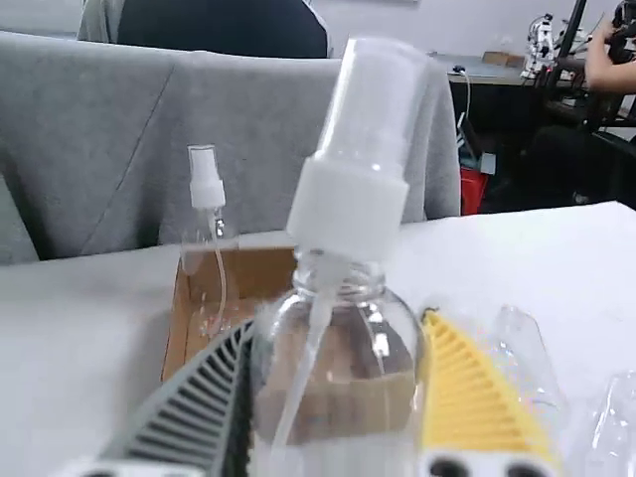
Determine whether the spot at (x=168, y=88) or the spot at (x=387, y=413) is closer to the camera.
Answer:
the spot at (x=387, y=413)
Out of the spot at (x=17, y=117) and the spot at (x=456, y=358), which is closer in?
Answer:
the spot at (x=456, y=358)
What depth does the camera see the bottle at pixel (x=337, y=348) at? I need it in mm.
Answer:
95 millimetres
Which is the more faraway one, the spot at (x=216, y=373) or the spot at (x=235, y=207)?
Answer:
the spot at (x=235, y=207)
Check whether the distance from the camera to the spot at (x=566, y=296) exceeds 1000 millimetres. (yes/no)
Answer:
no
